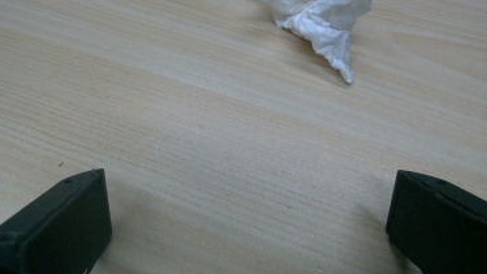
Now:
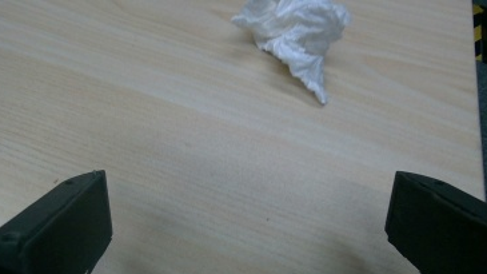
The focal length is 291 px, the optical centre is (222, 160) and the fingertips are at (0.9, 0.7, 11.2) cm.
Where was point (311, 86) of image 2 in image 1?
[336, 64]
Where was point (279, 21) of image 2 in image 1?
out of view
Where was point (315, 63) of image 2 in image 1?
[341, 39]
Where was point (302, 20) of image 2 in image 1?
out of view
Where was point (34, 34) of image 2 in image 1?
[41, 14]
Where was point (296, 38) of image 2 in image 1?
[320, 11]
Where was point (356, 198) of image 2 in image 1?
[388, 185]
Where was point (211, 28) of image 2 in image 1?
[227, 6]
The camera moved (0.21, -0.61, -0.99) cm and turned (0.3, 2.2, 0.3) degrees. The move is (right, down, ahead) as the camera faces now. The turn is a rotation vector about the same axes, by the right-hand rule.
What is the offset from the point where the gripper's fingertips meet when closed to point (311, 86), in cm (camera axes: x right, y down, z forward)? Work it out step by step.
Same point in image 1: (336, 64)
Lens distortion: small
Corrected for the turn = (336, 64) rotated by (-0.3, -2.2, -0.3) degrees = (323, 66)
Disparity in y = 66 - 86 = -20 px
Pixels from centre = 66 - 160 = -94 px
Depth = (focal length · move down - pixels from centre · move ahead) / disparity = (291 · (-0.61) - (-94) · (-0.99)) / (-20) = (-177.51 - 93.06) / (-20) = -270.57 / (-20) = 13.5 cm
Right of the camera = (x - centre x) · depth / focal length = (311 - 222) · 13.5 / 291 = 4.1 cm
Down from the camera = (y - centre y) · depth / focal length = (86 - 160) · 13.5 / 291 = -3.4 cm
From the fingertips = (right, down, depth) - fingertips = (4.1, -3.4, 13.5) - (0.9, 0.7, 11.2) = (3.2, -4.1, 2.3) cm
Is that point where the fingertips would close? no
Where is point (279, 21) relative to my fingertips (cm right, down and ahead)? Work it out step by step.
Same point in image 1: out of view, so can't triangulate
Estimated depth ≈ 13.9 cm
Right of the camera = (x - centre x) · depth / focal length = (279 - 222) · 13.9 / 291 = 2.7 cm
Down from the camera = (y - centre y) · depth / focal length = (21 - 160) · 13.9 / 291 = -6.6 cm
From the fingertips = (right, down, depth) - fingertips = (2.7, -6.6, 13.9) - (0.9, 0.7, 11.2) = (1.8, -7.3, 2.7) cm
Is that point where the fingertips would close? no
